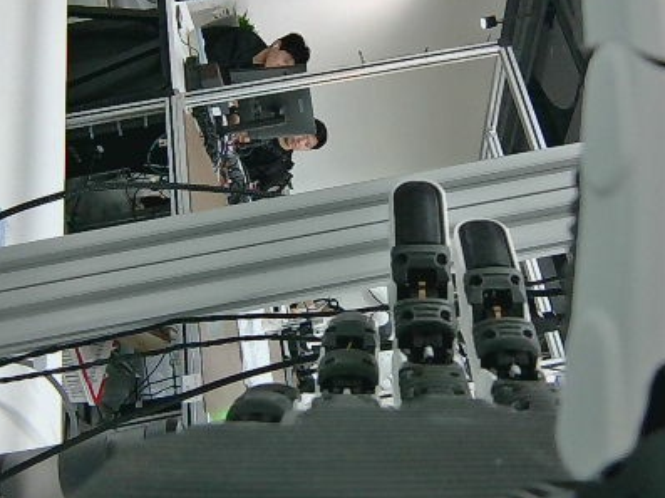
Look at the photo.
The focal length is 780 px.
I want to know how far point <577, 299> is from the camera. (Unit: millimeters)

79

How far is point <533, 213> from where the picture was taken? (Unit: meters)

0.465

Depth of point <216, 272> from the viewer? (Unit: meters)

0.467

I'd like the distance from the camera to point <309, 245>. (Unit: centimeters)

46.7

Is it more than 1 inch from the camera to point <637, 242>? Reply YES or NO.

YES

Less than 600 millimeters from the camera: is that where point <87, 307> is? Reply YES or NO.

YES

